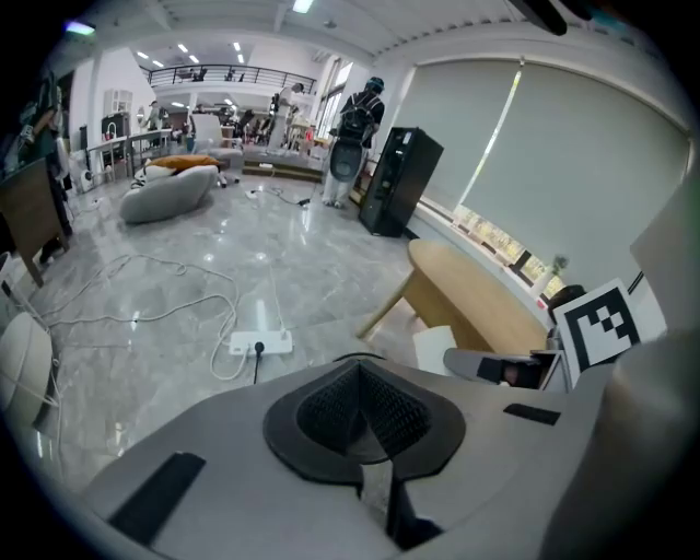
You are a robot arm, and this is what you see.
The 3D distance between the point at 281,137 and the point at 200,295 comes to 3.70 m.
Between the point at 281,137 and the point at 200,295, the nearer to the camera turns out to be the point at 200,295.
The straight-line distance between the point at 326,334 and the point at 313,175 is 3.05 m.
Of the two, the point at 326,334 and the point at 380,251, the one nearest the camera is the point at 326,334.
